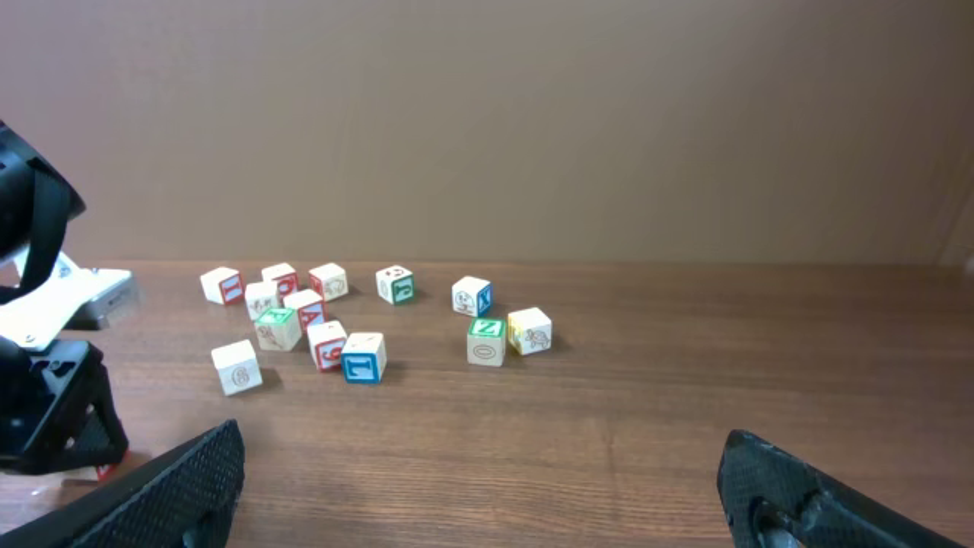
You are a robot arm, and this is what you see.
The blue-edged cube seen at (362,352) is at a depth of 40.8 centimeters.
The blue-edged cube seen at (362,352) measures 3.6 centimeters across.
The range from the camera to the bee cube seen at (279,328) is 45.4 centimeters.
